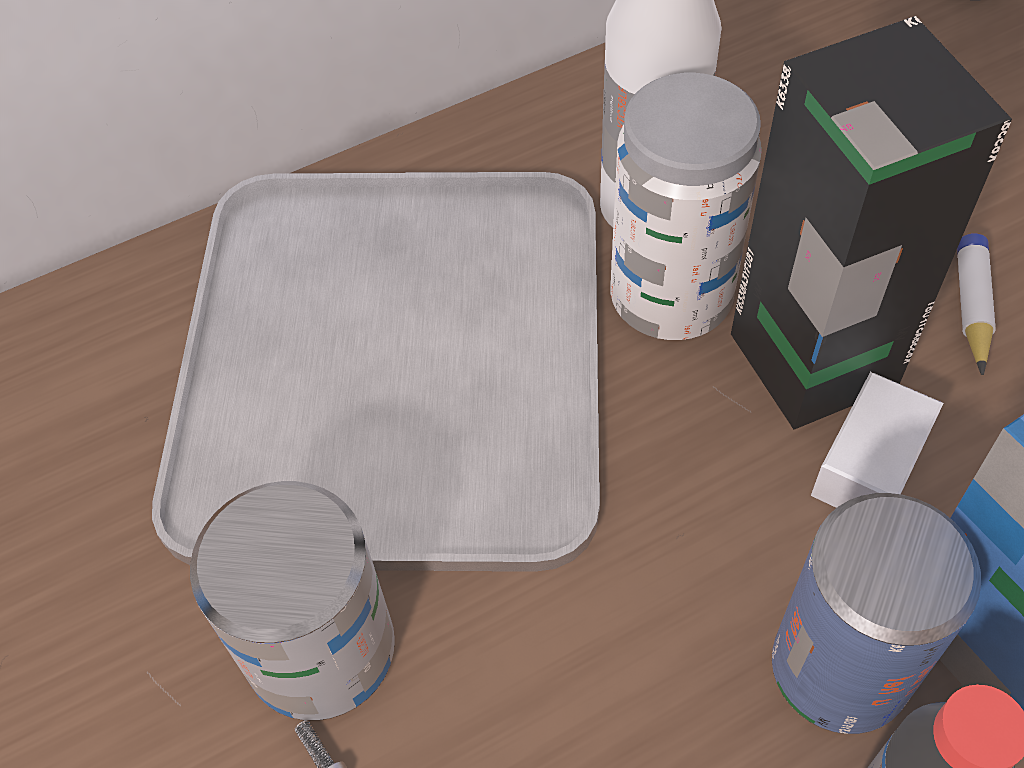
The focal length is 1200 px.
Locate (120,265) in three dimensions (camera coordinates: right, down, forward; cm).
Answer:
(-23.9, -7.2, 73.4)

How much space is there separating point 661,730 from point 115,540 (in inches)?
11.71

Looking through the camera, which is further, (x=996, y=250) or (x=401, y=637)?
(x=996, y=250)

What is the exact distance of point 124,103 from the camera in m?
0.929

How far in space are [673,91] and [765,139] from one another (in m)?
0.194

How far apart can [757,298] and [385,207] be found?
0.804 feet

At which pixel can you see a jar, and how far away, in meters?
(682, 203), 0.585 meters

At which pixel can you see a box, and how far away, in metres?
(859, 212), 0.504 metres

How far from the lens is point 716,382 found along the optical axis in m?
0.672

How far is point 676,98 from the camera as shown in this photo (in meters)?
0.592

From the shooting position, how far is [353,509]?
634 mm

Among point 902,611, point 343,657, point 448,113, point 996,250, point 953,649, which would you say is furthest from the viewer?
point 448,113

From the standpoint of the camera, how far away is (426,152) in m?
0.776

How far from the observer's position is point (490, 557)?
0.606 m

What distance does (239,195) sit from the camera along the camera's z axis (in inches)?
29.63

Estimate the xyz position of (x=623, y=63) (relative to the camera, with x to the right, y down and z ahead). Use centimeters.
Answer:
(5.8, -16.6, 62.4)

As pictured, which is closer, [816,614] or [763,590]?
[816,614]

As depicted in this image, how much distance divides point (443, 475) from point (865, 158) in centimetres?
27.6

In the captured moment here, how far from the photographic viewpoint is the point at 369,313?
70.3cm
